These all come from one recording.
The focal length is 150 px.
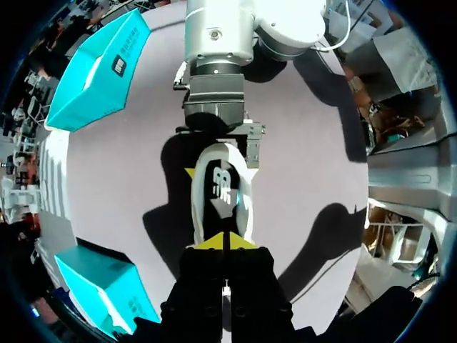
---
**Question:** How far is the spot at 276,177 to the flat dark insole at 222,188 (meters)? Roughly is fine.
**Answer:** roughly 0.11 m

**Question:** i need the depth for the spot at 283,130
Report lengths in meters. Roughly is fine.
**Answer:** roughly 0.29 m

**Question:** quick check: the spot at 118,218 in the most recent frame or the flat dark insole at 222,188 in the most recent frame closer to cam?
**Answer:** the flat dark insole at 222,188 in the most recent frame

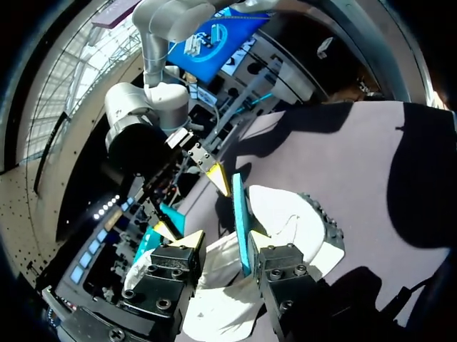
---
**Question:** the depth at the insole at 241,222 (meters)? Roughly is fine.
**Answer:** roughly 0.11 m

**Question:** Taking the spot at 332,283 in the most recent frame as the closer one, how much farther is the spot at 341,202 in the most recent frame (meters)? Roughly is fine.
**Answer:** roughly 0.05 m

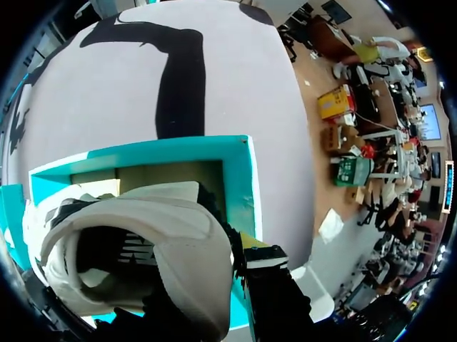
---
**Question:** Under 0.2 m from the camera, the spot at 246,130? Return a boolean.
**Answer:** false

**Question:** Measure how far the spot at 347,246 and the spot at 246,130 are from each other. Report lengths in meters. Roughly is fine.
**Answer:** roughly 2.33 m

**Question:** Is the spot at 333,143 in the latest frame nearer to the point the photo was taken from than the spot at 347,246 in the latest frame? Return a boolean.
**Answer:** true

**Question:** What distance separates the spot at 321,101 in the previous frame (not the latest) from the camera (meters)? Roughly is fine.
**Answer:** roughly 1.53 m

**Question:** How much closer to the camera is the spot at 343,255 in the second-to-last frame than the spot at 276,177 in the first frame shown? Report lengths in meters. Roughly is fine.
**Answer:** 0.18 m

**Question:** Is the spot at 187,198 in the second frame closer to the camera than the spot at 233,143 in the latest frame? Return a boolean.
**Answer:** false

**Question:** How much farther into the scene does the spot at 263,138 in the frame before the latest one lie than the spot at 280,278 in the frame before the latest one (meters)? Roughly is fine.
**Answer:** roughly 0.43 m

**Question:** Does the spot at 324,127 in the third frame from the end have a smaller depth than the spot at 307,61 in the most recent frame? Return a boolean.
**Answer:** true

